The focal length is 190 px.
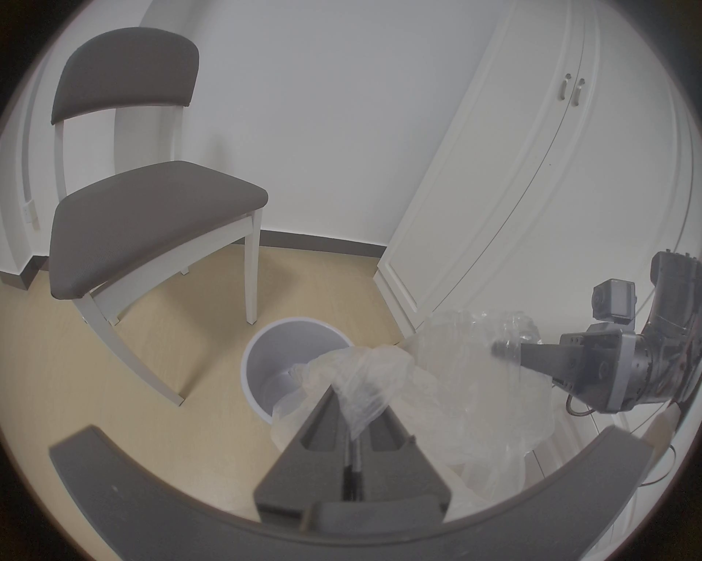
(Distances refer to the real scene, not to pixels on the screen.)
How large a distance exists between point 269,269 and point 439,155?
2.798 ft

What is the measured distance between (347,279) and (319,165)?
546 mm

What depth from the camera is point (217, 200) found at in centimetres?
25.1

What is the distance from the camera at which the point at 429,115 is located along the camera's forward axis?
0.666 metres

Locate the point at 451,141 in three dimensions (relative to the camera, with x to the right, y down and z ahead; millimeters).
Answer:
(375, -518, 549)

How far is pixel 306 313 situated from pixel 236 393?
367 mm

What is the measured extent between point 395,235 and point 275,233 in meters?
0.580

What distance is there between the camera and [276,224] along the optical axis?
2.816ft

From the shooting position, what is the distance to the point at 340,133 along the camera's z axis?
25.82 inches

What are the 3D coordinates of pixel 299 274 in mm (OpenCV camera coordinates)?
(-235, -32, 852)

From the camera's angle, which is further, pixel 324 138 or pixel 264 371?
pixel 324 138

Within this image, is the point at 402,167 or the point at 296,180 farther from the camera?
the point at 402,167

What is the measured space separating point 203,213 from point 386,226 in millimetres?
975

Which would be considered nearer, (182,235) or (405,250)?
(182,235)

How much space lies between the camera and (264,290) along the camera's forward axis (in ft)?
2.324

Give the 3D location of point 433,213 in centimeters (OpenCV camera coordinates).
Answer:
(31.0, -25.1, 65.1)

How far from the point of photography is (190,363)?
408mm

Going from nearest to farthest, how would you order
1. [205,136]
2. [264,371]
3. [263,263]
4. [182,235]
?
1. [182,235]
2. [264,371]
3. [205,136]
4. [263,263]

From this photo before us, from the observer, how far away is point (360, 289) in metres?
0.927

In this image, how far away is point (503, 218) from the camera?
41.9 centimetres

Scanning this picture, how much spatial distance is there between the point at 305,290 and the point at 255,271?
34.2 cm

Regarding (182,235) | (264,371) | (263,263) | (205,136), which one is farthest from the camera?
(263,263)

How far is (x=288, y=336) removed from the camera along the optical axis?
40.1 centimetres
